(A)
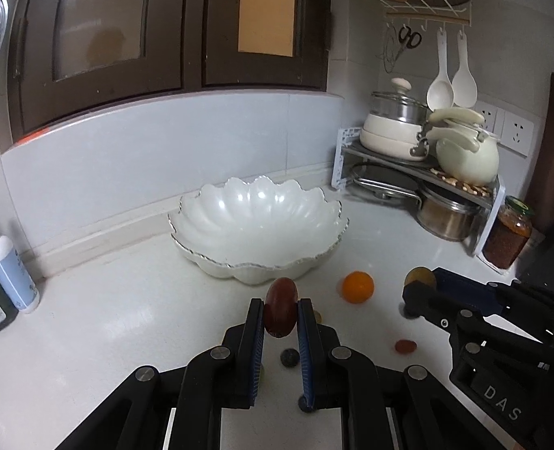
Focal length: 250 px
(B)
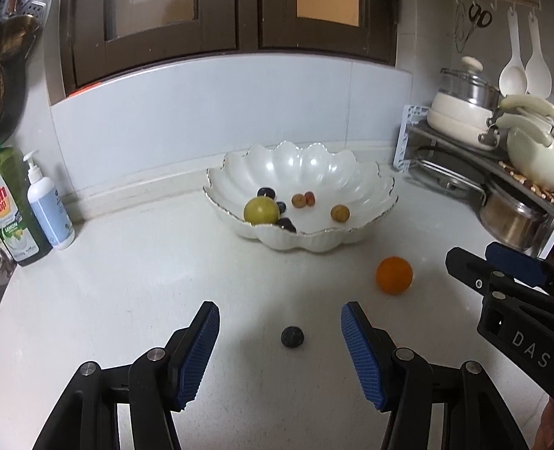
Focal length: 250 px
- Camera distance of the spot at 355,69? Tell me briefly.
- Close to 43.1 cm.
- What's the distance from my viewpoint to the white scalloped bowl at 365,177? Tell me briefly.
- It's roughly 40.5 cm from the lens.
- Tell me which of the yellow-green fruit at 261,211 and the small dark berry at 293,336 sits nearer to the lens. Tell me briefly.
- Pretty sure it's the small dark berry.
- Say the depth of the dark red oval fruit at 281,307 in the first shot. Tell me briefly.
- The depth is 11.8 cm.
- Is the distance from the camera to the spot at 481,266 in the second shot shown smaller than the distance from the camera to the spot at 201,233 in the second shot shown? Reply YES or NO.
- YES.
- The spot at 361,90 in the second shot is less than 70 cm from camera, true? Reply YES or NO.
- YES.
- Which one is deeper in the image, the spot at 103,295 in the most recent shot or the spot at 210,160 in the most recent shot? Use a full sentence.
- The spot at 210,160 in the most recent shot is further away.
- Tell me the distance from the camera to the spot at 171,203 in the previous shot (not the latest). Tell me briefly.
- About 45.3 cm from the camera.
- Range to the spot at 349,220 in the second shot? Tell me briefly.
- About 36.6 cm from the camera.
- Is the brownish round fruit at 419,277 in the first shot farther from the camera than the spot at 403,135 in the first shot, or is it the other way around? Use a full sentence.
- It would be the spot at 403,135 in the first shot.
